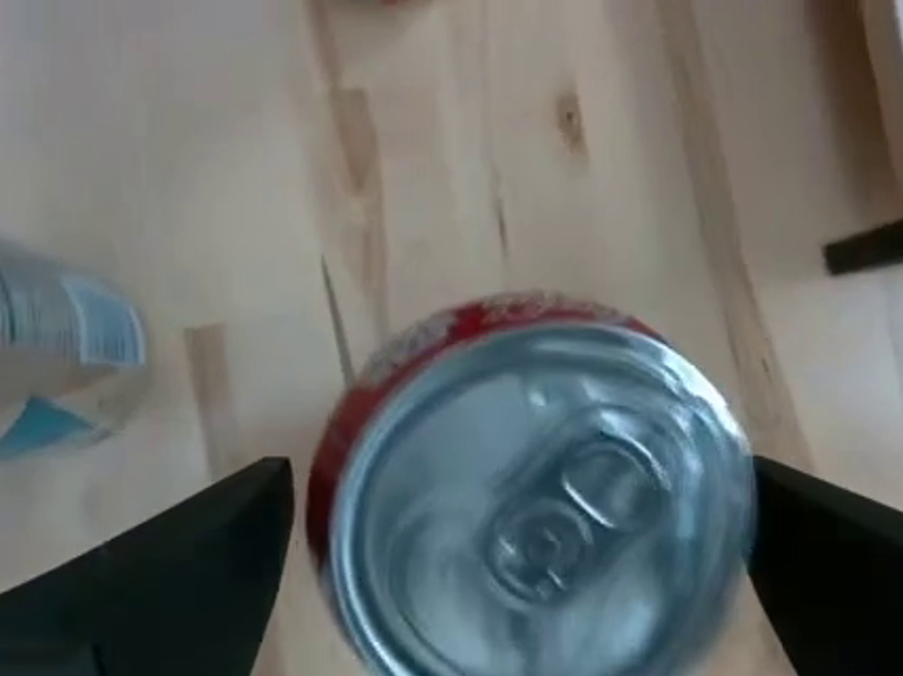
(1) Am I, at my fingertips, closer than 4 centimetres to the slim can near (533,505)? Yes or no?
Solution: yes
